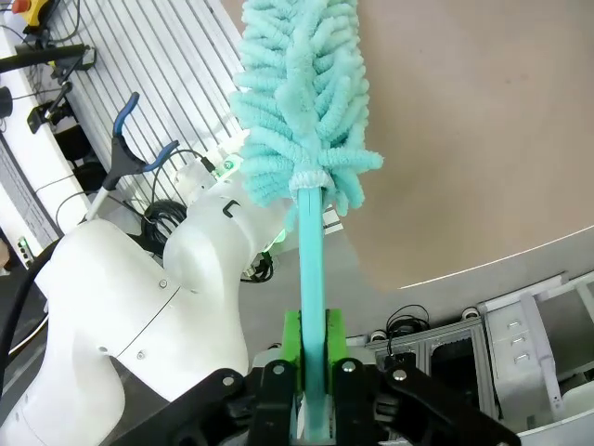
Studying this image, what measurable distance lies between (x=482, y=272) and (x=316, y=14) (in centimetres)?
150.5

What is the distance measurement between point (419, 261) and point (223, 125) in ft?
1.30

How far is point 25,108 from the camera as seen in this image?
1.830 ft

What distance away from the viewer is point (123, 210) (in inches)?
27.84

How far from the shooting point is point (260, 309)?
170.0 centimetres

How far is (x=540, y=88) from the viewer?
0.28m

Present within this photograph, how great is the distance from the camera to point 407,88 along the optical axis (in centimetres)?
33.4

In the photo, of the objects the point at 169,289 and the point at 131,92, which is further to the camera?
the point at 131,92

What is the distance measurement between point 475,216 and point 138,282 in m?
0.39

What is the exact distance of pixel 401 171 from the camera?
0.38m

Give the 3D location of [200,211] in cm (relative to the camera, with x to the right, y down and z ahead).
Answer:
(-12.8, -2.5, 44.9)

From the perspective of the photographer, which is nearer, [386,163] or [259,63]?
[259,63]

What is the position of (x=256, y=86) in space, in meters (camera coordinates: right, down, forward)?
(-0.016, -0.059, 0.130)

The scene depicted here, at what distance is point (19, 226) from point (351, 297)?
1.44m

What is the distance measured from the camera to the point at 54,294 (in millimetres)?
272

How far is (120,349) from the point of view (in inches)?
11.00

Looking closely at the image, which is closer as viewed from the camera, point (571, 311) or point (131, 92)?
point (131, 92)

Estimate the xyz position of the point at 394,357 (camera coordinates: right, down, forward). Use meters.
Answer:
(0.491, 0.621, 1.505)

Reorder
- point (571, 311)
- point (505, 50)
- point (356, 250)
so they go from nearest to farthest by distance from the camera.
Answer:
point (505, 50)
point (356, 250)
point (571, 311)

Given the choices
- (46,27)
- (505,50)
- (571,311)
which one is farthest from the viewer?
(571,311)

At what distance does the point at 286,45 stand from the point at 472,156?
305mm

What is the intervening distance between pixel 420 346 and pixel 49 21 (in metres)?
1.84

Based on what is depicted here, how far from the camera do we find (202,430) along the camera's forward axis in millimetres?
84
